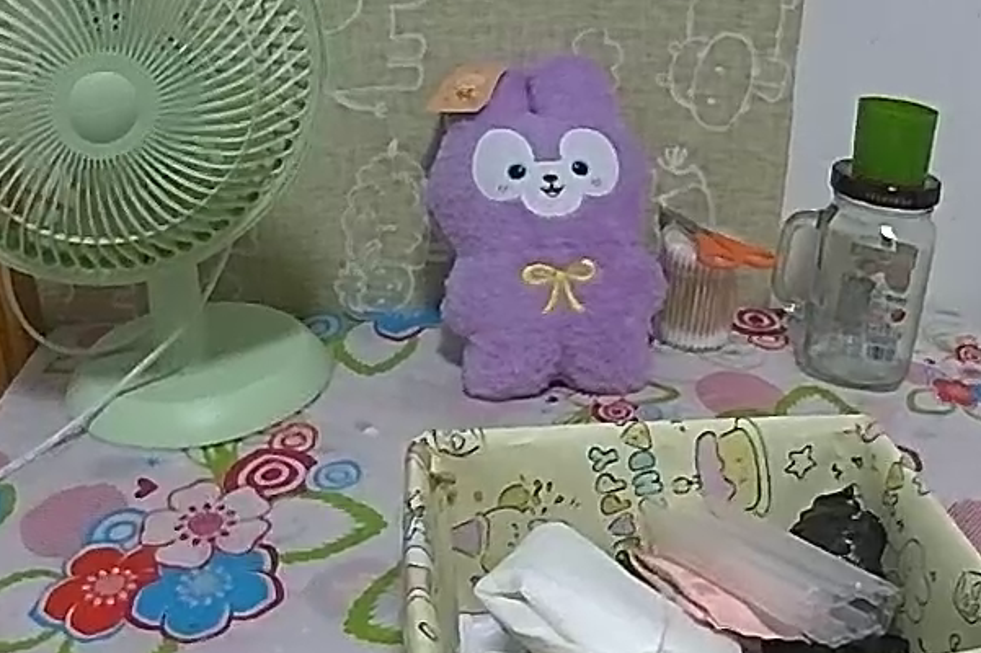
Query: Would the green desk fan near (111,71) mostly fit inside a crop of the image's right half?
Options: no | yes
Result: no
Query: Suppose the green desk fan near (111,71) and the purple plush bunny near (537,188) switched positions. On which side of the purple plush bunny near (537,188) would the green desk fan near (111,71) then be, right or left?
Options: left | right
Result: right
Query: Reading the picture as a north-up map, is the green desk fan near (111,71) further south than the purple plush bunny near (537,188)?
Options: no | yes
Result: no
Query: If someone blew on the green lid near (890,144) from the side facing away from the middle of the photo, which way would it drift in the image, left or right?
Options: left | right
Result: left
Query: If someone named the wrong side of the purple plush bunny near (537,188) for the green lid near (890,144) from the camera's view, which side would the error say: right or left?
Options: left | right
Result: left
